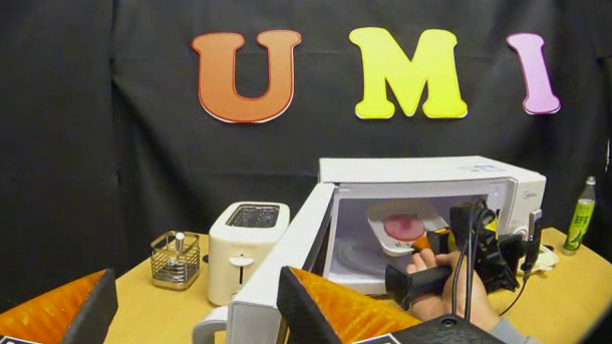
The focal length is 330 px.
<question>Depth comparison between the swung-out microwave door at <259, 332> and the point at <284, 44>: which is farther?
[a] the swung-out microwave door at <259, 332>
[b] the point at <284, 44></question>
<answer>b</answer>
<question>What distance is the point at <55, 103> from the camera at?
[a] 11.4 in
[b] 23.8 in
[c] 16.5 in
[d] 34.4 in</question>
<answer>b</answer>
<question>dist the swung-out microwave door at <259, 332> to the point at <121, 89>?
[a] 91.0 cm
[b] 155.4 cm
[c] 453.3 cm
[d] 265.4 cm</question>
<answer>a</answer>
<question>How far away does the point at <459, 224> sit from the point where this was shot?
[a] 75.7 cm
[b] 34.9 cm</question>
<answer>b</answer>
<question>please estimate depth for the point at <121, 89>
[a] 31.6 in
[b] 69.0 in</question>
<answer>a</answer>
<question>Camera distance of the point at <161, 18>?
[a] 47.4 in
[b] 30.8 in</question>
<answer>b</answer>
